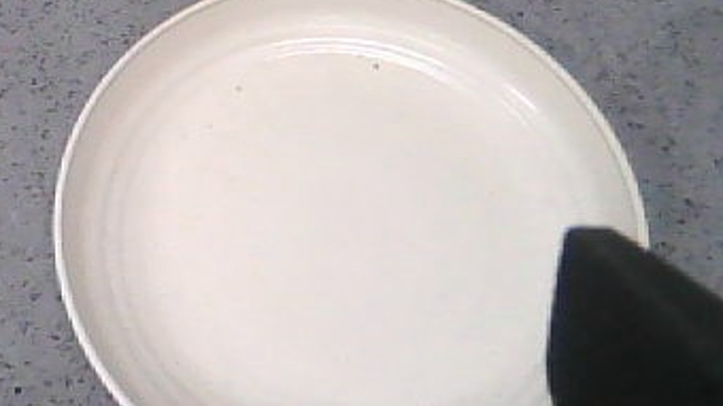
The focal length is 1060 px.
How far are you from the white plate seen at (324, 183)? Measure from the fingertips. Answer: 262 mm
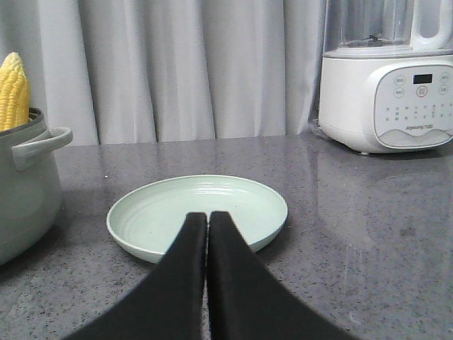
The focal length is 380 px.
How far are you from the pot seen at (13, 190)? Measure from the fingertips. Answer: 295 mm
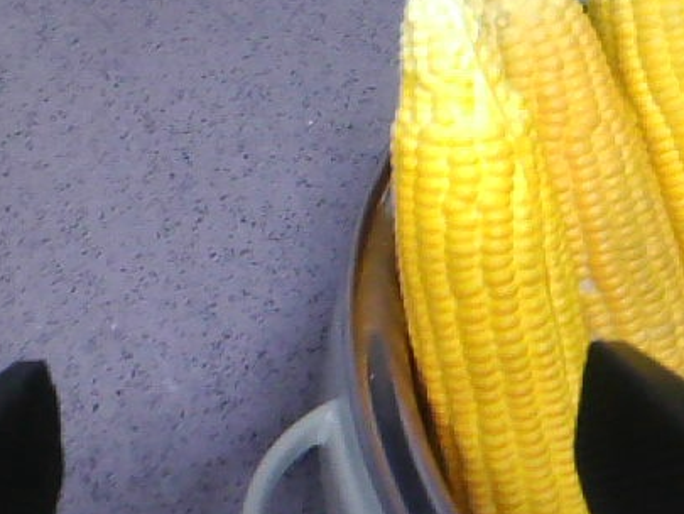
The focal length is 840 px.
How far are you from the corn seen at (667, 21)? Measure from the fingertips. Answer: 182 mm
